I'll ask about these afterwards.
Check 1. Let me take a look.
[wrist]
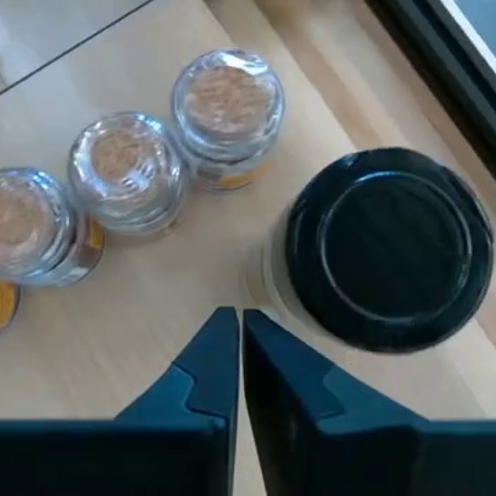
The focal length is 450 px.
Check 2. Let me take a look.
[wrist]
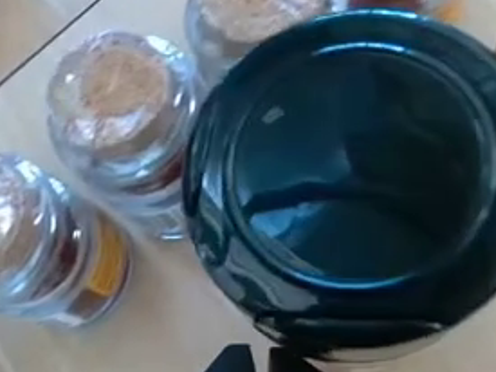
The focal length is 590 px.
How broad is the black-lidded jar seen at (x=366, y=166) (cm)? Something like 4.4 centimetres.
